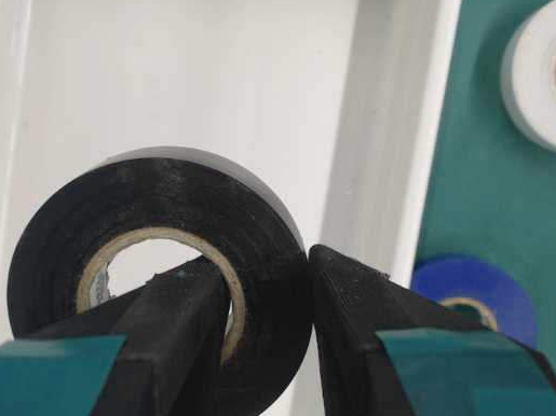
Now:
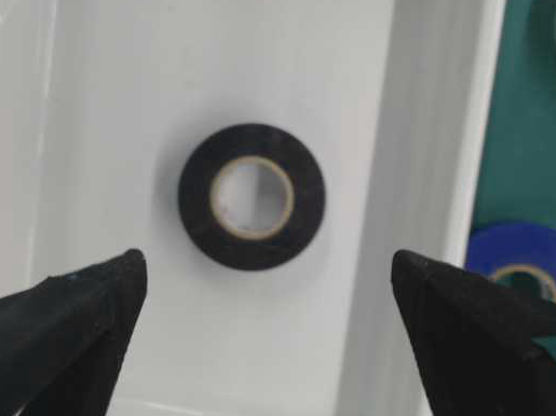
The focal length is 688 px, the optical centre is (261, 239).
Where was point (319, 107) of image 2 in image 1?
[278, 143]
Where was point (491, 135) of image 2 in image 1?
[439, 174]
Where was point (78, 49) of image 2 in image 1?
[49, 79]
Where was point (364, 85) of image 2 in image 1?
[321, 124]
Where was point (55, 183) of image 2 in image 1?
[24, 207]
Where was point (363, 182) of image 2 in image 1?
[318, 215]
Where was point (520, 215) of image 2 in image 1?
[464, 249]
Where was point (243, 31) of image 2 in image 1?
[208, 69]
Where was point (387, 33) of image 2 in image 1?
[344, 76]
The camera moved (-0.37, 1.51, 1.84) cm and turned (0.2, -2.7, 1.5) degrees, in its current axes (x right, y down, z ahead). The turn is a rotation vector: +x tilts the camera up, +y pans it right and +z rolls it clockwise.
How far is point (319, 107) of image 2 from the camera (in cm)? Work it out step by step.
Match in image 1: (278, 143)
Lens distortion: small
Corrected for the turn = (278, 143) rotated by (-0.2, 2.7, -1.5) degrees = (308, 144)
Shift in y = 144 - 107 = 37 px
Pixels from centre = 144 - 239 = -95 px
Depth = (focal length * move down - pixels from centre * move ahead) / shift = (688 * 1.51 - (-95) * 1.84) / 37 = (1038.88 - (-174.8)) / 37 = 1213.68 / 37 = 32.8 cm
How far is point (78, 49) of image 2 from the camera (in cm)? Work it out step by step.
Match in image 1: (49, 79)
Lens distortion: small
Corrected for the turn = (49, 79) rotated by (-0.2, 2.7, -1.5) degrees = (80, 89)
Shift in y = 89 - 49 = 40 px
Pixels from centre = 89 - 239 = -150 px
Depth = (focal length * move down - pixels from centre * move ahead) / shift = (688 * 1.51 - (-150) * 1.84) / 40 = (1038.88 - (-276)) / 40 = 1314.88 / 40 = 32.9 cm
